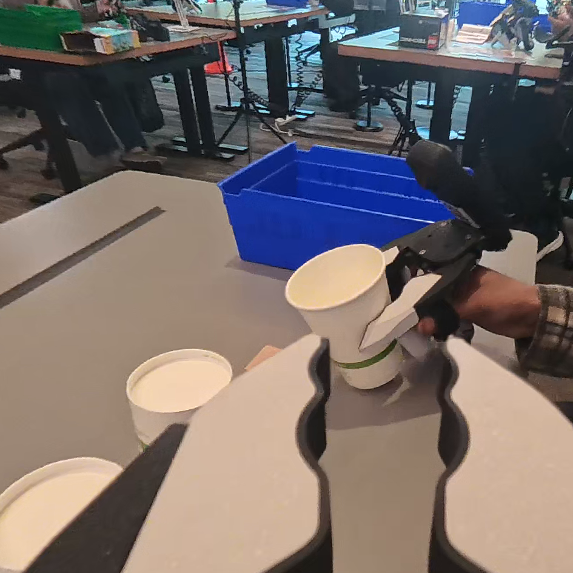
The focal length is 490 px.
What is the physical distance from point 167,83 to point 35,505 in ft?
18.631

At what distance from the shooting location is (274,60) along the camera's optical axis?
438.5 cm

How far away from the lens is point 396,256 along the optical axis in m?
0.460

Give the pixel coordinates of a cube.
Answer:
(262, 355)

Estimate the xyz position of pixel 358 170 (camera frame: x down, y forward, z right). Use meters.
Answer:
(-0.169, 0.774, 0.119)

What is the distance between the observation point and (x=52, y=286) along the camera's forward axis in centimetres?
66.4

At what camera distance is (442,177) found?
0.394 m

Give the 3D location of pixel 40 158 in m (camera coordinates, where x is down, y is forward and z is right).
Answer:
(-0.744, 3.687, -1.462)

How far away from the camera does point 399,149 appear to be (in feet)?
11.241

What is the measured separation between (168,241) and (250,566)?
724 mm

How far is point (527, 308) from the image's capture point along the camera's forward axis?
41.3 centimetres

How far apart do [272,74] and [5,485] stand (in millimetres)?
4442

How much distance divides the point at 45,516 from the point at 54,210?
71.0 centimetres

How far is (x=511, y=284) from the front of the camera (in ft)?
1.389

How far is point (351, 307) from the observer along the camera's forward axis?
1.279 ft
